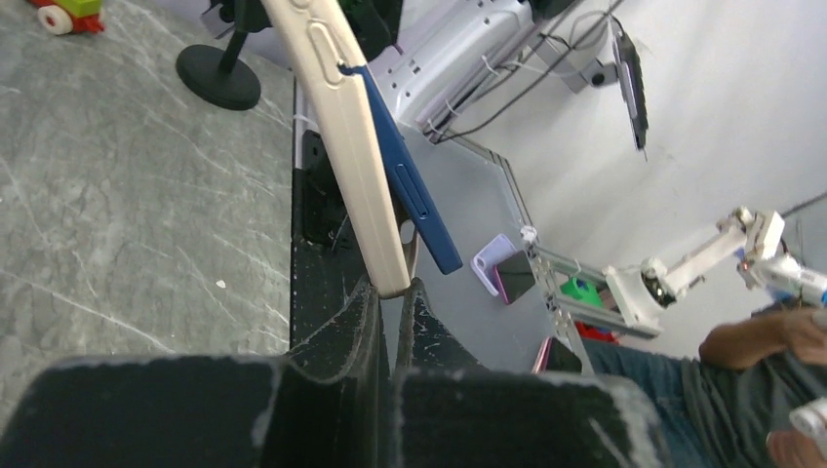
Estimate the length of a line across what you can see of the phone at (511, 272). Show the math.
Physical span ~ 6.8 cm
Edge pixels: (504, 260), (523, 292)
Span in the image = sqrt((523 - 504)**2 + (292 - 260)**2) = 37 px
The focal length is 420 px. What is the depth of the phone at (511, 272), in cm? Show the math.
Distance = focal length * physical span / span in the image = 420 * 6.8 / 37 = 77.2 cm
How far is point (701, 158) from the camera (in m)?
1.474
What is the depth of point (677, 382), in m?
0.977
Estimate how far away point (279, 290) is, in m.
0.454
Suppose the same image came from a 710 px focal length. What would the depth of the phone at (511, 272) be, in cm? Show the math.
Distance = focal length * physical span / span in the image = 710 * 6.8 / 37 = 130.5 cm
